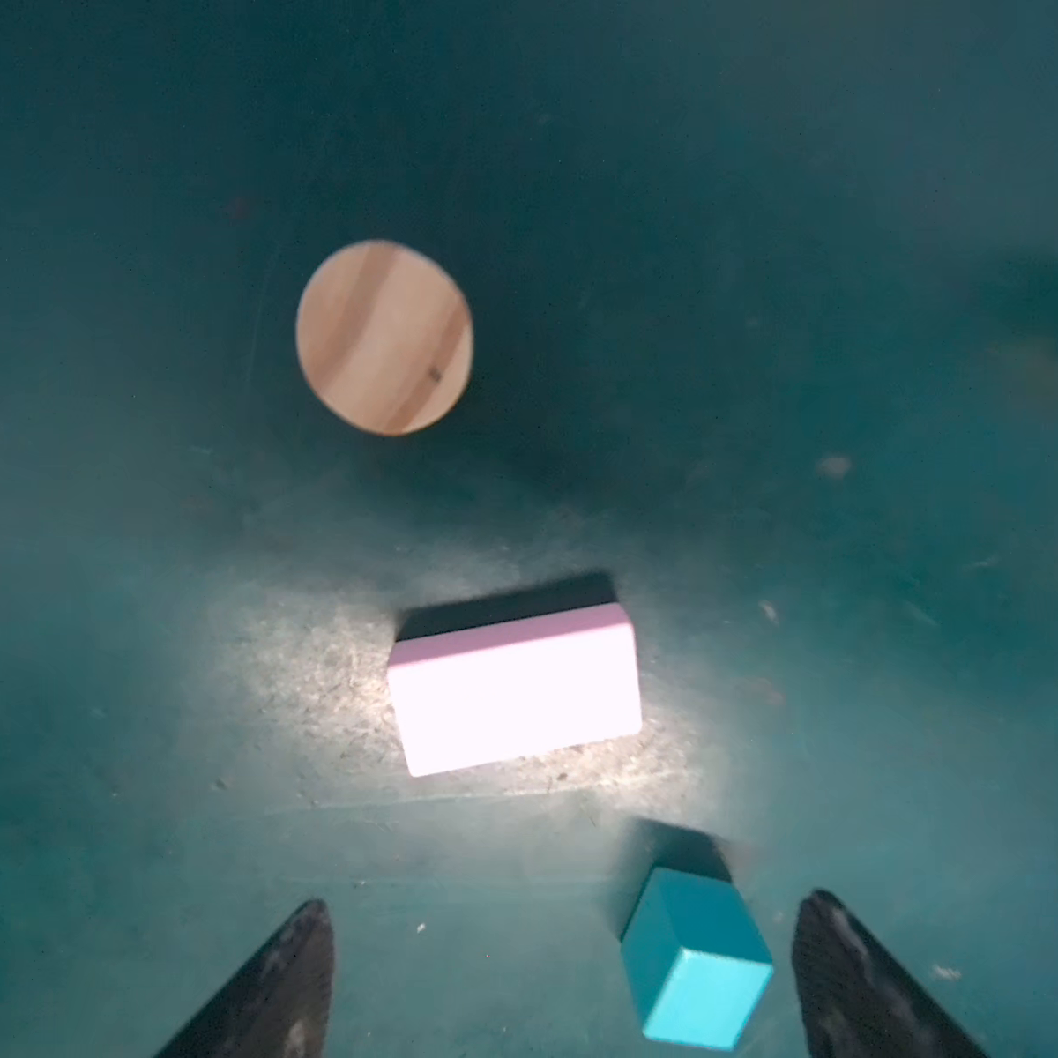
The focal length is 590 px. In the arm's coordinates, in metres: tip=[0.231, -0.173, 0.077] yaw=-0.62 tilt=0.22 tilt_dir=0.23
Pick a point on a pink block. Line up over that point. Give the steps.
Pink block: at (518, 689)
Going straight down, the gripper lands at: (524, 732)
Offset right in the picture ≈ -0.001 m
Offset up in the picture ≈ 0.012 m
Picture right, in the arm's axes = (cos(yaw), sin(yaw)) = (cos(-0.62), sin(-0.62)) = (0.814, -0.581)
Picture up, in the arm's axes = (-sin(yaw), cos(yaw)) = (0.581, 0.814)
Move = offset right × picture right + offset up × picture up = -0.001 × (0.814, -0.581) + 0.012 × (0.581, 0.814) = (0.006, 0.010) m
New position = tip + move = (0.231, -0.173) + (0.006, 0.010) = (0.237, -0.163) m
Length of the move = √(0.006² + 0.010²) = 0.012 m
Lined up to begin with (within 0.02 m)? 0.012 < 0.02, so yes
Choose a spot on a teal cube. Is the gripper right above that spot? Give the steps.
Teal cube: at (695, 953)
Going straight down, the gripper lands at: (524, 732)
Offset right in the picture ≈ 0.043 m
Offset up in the picture ≈ -0.059 m
Picture right, in the arm's axes = (cos(yaw), sin(yaw)) = (cos(-0.62), sin(-0.62)) = (0.814, -0.581)
Picture up, in the arm's axes = (-sin(yaw), cos(yaw)) = (0.581, 0.814)
Move = offset right × picture right + offset up × picture up = 0.043 × (0.814, -0.581) + (-0.059) × (0.581, 0.814) = (0.001, -0.073) m
New position = tip + move = (0.231, -0.173) + (0.001, -0.073) = (0.232, -0.246) m
Length of the move = √(0.001² + (-0.073)²) = 0.073 m
Lined up (within 0.02 m)? 0.073 ≥ 0.02, so no
